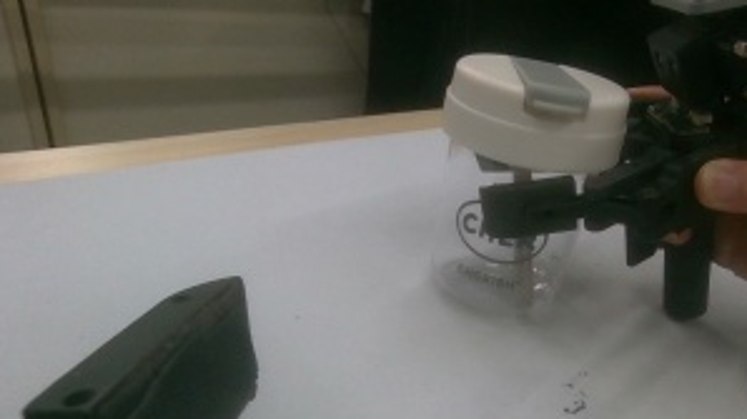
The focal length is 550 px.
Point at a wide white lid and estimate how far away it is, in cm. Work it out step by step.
Location: (522, 116)
Opposite edges: (448, 98), (625, 133)
Apparent size = √((625 - 448)² + (133 - 98)²) = 180 px
Actual size ≈ 7.6 cm
Depth = focal length · actual size / apparent size = 550 · 7.6 / 180 = 23.2 cm
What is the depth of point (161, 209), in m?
0.317
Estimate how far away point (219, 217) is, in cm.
32.0
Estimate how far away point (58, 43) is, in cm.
120.7
